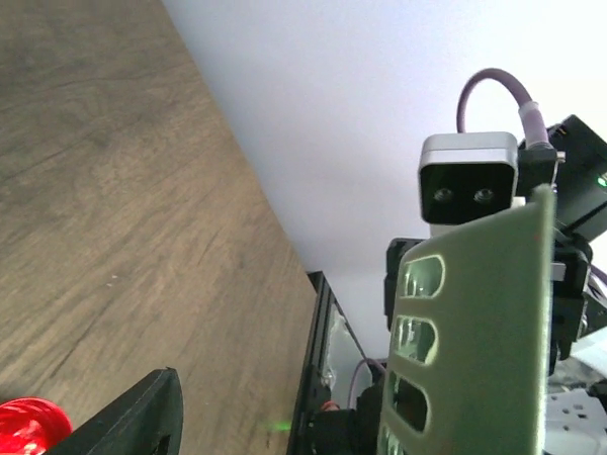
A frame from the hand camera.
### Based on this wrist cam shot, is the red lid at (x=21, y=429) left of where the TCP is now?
Yes.

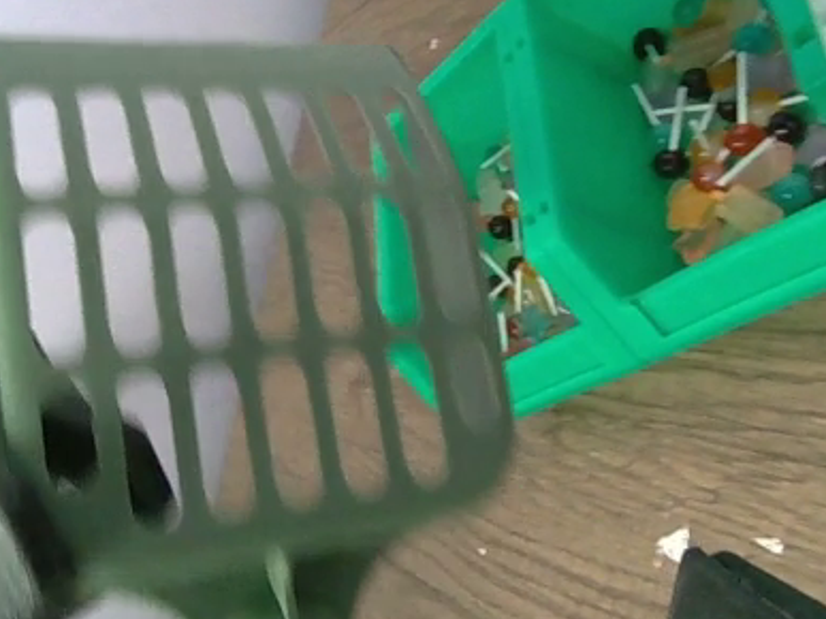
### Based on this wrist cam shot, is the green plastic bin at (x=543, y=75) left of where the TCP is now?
No.

